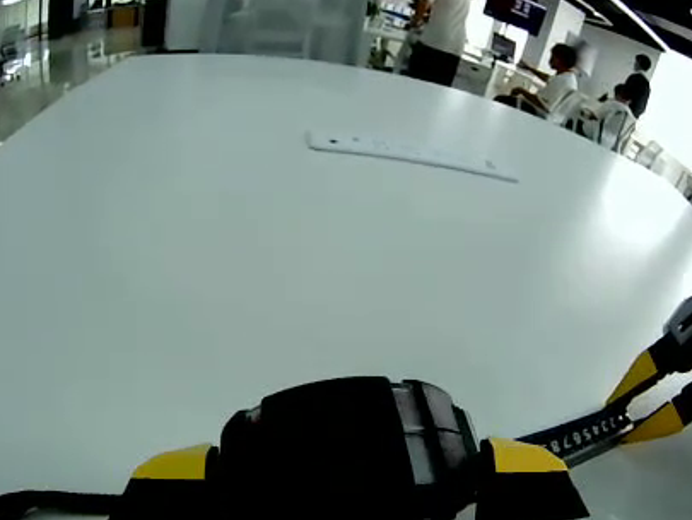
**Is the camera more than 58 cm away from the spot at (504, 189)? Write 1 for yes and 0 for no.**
0

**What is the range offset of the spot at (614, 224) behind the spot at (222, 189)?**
~11.2 cm.

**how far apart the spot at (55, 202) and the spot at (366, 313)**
~28.2 cm.

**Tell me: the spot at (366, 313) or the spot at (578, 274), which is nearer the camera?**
The spot at (366, 313).

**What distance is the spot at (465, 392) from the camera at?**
~18.3 cm.

